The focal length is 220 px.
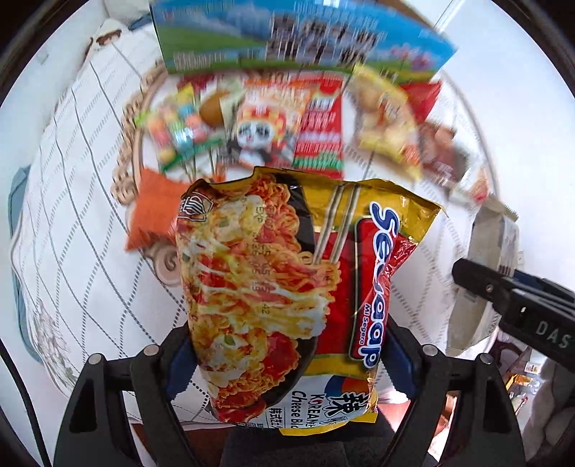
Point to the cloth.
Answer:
(72, 216)

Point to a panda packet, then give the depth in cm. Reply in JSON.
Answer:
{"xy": [266, 129], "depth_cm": 20.0}

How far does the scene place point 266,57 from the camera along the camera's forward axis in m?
0.183

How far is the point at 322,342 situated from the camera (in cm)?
7.9

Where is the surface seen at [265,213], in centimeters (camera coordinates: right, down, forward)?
(-0.9, -1.1, 8.1)

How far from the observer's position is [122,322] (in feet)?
0.604

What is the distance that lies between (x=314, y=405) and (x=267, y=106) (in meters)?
0.251

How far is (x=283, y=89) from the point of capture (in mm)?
203

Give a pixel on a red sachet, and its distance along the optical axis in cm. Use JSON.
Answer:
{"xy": [320, 133], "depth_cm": 20.2}

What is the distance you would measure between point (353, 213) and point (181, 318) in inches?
7.53

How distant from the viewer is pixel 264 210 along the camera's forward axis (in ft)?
0.266

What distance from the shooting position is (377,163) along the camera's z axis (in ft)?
0.677

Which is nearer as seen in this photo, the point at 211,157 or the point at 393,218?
the point at 393,218

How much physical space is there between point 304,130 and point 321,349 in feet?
0.650

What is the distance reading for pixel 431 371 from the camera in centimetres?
5.7

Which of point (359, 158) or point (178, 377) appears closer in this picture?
point (178, 377)

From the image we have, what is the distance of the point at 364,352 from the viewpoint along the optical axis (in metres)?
0.080

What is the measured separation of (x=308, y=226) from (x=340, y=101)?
0.205 meters

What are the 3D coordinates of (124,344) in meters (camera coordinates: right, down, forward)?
(-0.191, 0.116, 0.183)

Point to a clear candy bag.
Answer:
(176, 126)

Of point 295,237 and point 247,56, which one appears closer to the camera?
point 295,237

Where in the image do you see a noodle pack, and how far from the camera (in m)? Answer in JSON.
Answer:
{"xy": [284, 287], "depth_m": 0.080}
